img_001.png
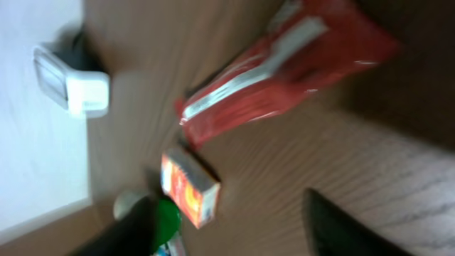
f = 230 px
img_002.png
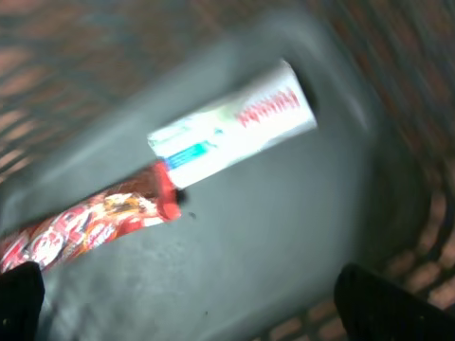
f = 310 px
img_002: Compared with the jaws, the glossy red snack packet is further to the left in the image.
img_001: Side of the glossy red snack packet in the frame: right.
